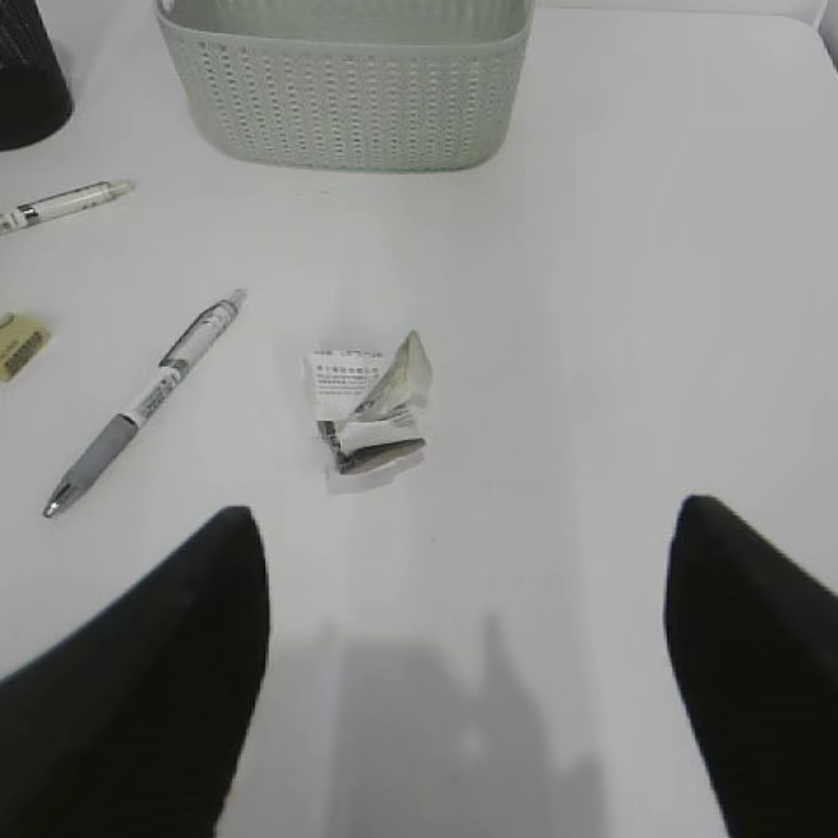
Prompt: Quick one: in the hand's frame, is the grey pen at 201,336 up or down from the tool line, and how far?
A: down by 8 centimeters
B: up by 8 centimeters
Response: A

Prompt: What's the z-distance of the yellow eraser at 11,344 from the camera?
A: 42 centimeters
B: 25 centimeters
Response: A

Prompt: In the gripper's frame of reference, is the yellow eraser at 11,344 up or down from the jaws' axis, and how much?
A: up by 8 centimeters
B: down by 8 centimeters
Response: B

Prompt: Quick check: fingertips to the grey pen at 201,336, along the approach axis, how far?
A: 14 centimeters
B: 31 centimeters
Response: B

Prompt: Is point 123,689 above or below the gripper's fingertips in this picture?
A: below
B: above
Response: A

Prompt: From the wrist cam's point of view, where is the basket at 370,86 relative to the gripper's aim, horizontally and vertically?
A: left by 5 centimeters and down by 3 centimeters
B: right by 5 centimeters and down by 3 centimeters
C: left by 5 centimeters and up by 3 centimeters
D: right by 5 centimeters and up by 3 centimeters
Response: C

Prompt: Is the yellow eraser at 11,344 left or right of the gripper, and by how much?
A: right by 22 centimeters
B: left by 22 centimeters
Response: B

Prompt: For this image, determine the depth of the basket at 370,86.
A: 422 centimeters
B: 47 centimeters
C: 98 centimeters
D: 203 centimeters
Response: B

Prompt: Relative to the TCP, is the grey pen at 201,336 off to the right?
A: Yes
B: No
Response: B

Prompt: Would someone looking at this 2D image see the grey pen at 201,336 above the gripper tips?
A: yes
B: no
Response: A

